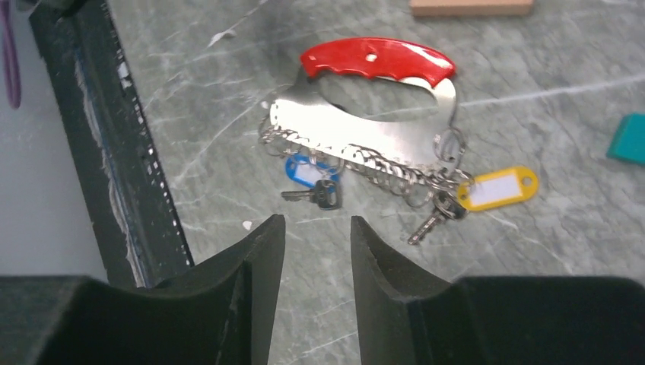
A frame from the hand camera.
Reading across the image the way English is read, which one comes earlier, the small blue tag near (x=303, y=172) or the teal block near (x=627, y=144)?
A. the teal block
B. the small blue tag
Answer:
B
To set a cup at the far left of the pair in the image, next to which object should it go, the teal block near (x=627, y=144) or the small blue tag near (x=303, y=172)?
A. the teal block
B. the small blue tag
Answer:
B
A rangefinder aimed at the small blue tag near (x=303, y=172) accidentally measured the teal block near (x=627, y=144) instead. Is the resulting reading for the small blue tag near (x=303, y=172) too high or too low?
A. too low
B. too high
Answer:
A
